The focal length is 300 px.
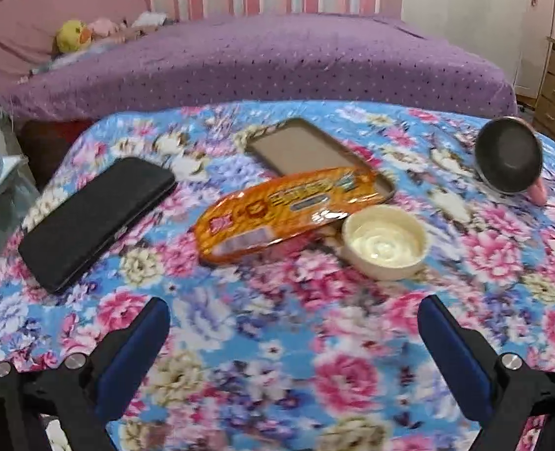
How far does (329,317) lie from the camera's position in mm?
173

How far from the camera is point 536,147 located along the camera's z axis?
20.3 centimetres

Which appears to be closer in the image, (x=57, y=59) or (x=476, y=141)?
(x=476, y=141)

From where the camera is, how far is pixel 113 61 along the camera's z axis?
0.920m

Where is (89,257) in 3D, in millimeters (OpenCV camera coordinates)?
(-142, 26, 197)

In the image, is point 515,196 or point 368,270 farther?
point 515,196

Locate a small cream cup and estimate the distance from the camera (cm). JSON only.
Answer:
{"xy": [386, 241], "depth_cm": 20.7}

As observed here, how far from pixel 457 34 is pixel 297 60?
1.900 metres

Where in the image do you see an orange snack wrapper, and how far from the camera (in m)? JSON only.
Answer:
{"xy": [281, 211], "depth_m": 0.219}

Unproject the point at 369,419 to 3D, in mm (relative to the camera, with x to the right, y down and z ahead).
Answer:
(45, 99, 125)

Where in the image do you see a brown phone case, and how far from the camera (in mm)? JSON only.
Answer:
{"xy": [316, 155], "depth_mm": 286}

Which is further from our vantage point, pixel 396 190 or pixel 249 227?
pixel 396 190

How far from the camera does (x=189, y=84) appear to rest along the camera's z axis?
837 mm

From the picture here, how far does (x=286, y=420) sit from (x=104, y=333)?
12.1 centimetres

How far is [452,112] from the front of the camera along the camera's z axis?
0.838m

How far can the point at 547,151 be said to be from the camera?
292 mm

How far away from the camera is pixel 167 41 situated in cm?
110.8

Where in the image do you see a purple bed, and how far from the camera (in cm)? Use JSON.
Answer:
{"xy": [267, 69], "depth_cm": 80.8}

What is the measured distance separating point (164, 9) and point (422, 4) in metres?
2.272

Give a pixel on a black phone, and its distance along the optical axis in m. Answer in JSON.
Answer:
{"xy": [100, 221], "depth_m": 0.217}

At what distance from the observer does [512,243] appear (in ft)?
0.653

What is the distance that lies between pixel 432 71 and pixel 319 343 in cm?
93.6
